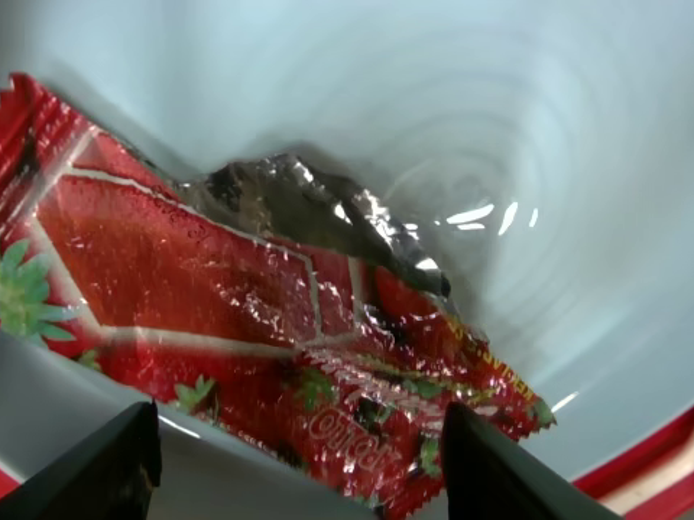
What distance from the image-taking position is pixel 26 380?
3.69 inches

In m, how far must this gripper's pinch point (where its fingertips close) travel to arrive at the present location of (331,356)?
0.016

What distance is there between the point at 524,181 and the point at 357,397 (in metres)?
0.060

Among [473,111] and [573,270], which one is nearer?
[473,111]

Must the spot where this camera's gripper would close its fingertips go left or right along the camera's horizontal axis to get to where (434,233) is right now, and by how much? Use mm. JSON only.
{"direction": "right", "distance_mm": 29}

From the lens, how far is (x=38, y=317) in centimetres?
8.1

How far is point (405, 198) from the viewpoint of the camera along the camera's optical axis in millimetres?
101

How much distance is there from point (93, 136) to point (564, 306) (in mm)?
122

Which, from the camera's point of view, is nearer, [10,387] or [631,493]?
[10,387]

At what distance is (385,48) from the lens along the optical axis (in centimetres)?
8.1

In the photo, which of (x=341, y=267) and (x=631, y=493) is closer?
(x=341, y=267)

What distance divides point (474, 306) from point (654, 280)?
0.054 m

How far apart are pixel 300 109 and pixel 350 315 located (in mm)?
41

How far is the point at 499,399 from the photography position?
113 millimetres

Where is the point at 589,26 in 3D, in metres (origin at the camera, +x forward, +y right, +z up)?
(0.091, 0.045, 0.044)

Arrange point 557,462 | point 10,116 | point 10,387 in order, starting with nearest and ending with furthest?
point 10,116, point 10,387, point 557,462

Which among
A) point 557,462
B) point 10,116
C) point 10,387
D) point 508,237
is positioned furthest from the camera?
point 557,462

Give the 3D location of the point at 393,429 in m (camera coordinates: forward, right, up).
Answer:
(0.111, 0.011, -0.040)

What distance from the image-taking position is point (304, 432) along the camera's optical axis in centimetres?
10.5

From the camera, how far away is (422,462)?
0.116 metres

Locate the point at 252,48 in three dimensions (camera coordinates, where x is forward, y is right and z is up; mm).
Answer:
(74, -15, 34)

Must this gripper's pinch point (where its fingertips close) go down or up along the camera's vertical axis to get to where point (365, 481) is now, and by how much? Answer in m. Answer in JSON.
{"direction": "down", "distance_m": 0.020}

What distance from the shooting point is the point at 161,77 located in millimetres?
73

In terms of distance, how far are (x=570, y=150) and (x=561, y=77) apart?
0.017 m

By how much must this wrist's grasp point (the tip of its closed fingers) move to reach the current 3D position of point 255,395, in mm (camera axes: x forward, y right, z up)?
(5, -10, 5)

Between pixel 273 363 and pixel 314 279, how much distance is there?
0.021 meters

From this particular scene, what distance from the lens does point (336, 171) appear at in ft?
0.301
